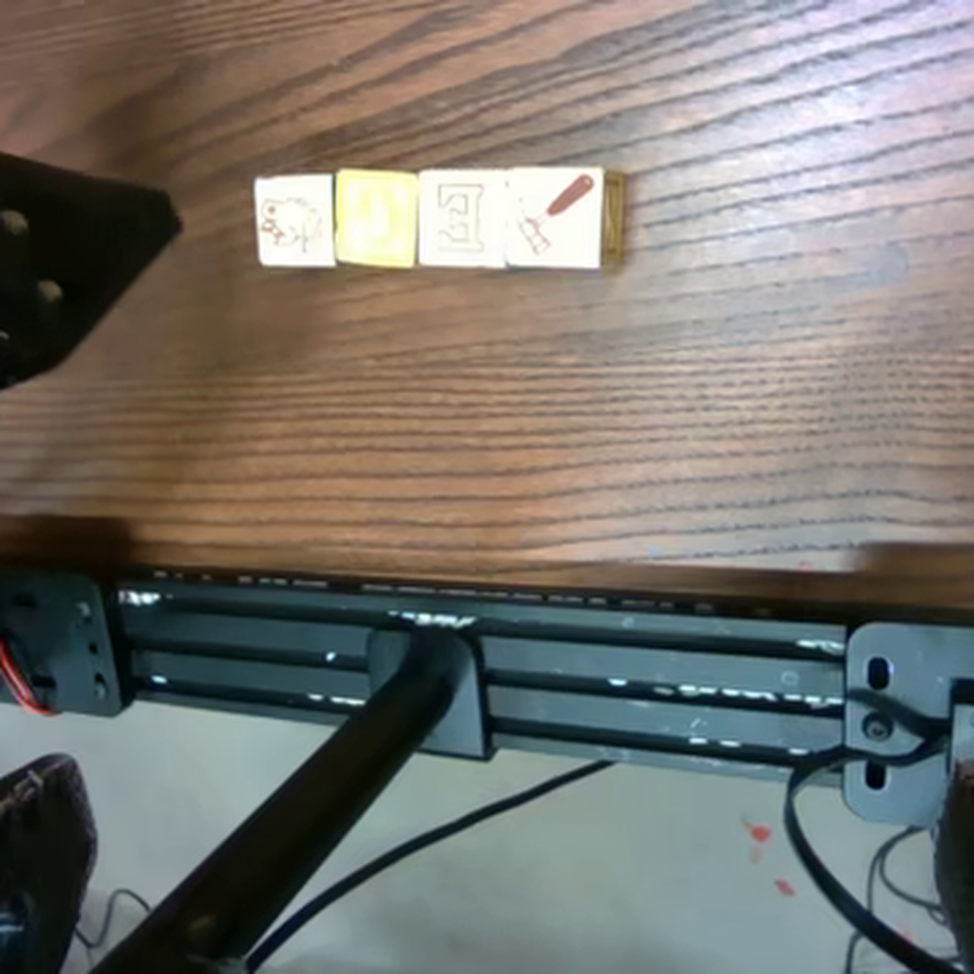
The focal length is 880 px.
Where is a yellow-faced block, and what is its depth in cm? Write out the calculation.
Position in the image: (374, 193)
Endpoints: (377, 171), (377, 263)
Span in pixels = 263 − 171 = 92 px
Actual span ≈ 2.9 cm
Depth = focal length × actual span / span in pixels = 880 × 2.9 / 92 = 27.7 cm
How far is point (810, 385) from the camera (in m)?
0.285
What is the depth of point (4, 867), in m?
0.079
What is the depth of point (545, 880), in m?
0.372
